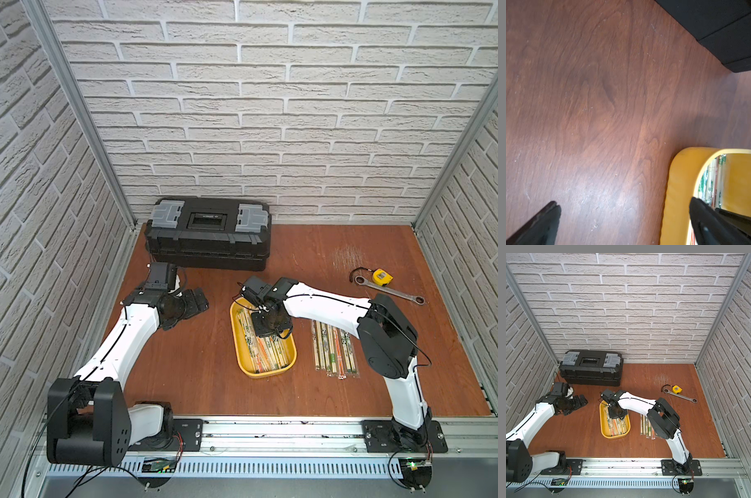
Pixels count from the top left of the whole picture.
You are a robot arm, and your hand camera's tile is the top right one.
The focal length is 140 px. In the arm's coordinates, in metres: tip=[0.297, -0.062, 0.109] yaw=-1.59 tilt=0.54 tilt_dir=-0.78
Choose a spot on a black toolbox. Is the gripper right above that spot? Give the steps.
Black toolbox: pixel (741, 31)
Going straight down, the gripper lands at: (599, 158)
Gap right in the image ≈ 0.171 m
Gap up in the image ≈ 0.152 m
Image right, in the arm's axes = (cos(yaw), sin(yaw)) = (cos(-1.59), sin(-1.59)) = (-0.019, -1.000)
Image up, in the arm's axes = (-sin(yaw), cos(yaw)) = (1.000, -0.019)
Move = gap right × image right + gap up × image up = 0.171 × (-0.019, -1.000) + 0.152 × (1.000, -0.019) = (0.149, -0.174) m
New position = tip + move = (0.297, -0.062) + (0.149, -0.174) = (0.446, -0.236) m
Distance to move = √(0.149² + (-0.174)²) = 0.229 m
Lined up (within 0.02 m)? 0.229 ≥ 0.02, so no
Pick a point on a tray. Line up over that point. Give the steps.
Tray: pixel (677, 180)
Going straight down, the gripper lands at: (599, 158)
Gap right in the image ≈ 0.107 m
Gap up in the image ≈ -0.036 m
Image right, in the arm's axes = (cos(yaw), sin(yaw)) = (cos(-1.59), sin(-1.59)) = (-0.019, -1.000)
Image up, in the arm's axes = (-sin(yaw), cos(yaw)) = (1.000, -0.019)
Move = gap right × image right + gap up × image up = 0.107 × (-0.019, -1.000) + (-0.036) × (1.000, -0.019) = (-0.038, -0.106) m
New position = tip + move = (0.297, -0.062) + (-0.038, -0.106) = (0.259, -0.168) m
Distance to move = √((-0.038)² + (-0.106)²) = 0.113 m
Lined up before the move (within 0.02 m)? 0.113 ≥ 0.02, so no
